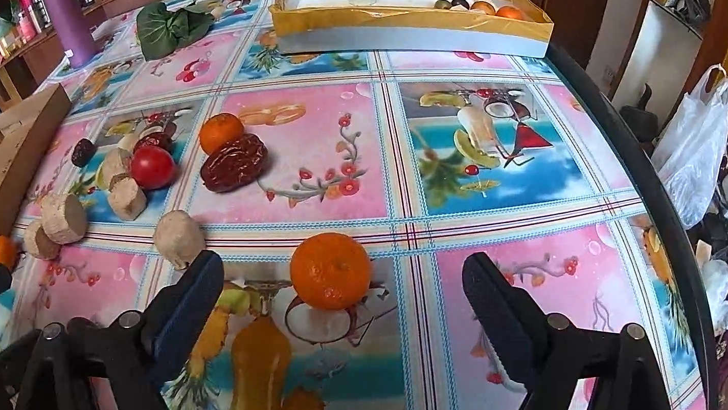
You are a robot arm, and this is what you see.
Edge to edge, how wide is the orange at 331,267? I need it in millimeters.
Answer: 35 millimeters
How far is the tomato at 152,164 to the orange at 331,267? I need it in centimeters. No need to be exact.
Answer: 14 centimeters
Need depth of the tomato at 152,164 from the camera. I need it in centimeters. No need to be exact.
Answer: 18 centimeters
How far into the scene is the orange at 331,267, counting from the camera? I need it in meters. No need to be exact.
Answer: 0.13 meters
